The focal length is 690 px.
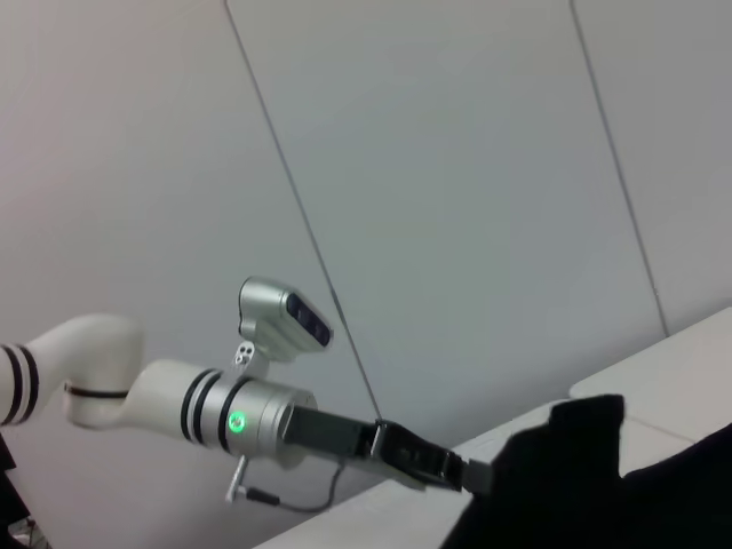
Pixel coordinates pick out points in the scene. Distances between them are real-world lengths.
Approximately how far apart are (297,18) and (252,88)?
91 mm

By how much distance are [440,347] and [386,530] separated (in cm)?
25.5

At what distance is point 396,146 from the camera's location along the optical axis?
2.680ft

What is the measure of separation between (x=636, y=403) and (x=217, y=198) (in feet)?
1.675

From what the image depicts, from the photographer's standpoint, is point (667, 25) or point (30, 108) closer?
point (30, 108)

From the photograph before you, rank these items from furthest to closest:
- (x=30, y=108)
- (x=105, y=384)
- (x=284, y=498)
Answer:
(x=284, y=498)
(x=30, y=108)
(x=105, y=384)

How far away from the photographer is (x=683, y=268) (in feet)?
3.016

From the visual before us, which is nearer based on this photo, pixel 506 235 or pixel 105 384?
pixel 105 384

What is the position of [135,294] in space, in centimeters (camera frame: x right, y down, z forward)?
(-26.3, 1.9, 77.5)

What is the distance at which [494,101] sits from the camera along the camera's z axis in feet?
2.730

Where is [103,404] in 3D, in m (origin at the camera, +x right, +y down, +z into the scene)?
(-0.208, 0.098, 0.541)

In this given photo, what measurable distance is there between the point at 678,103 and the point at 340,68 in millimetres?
435

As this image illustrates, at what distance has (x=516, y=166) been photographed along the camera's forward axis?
850 mm

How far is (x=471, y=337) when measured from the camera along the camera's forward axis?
0.870 metres

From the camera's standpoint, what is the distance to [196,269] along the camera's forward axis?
787mm

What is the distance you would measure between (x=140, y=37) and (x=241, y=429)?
0.456 m

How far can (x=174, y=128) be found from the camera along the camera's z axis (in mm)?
758

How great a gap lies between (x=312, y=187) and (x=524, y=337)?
1.080 feet

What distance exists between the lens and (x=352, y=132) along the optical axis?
0.803m

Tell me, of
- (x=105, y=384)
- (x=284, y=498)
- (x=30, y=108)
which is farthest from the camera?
(x=284, y=498)

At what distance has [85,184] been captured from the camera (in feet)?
2.443

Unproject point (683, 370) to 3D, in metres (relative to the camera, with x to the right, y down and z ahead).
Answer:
(0.351, 0.105, 0.789)

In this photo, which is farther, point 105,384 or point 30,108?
point 30,108
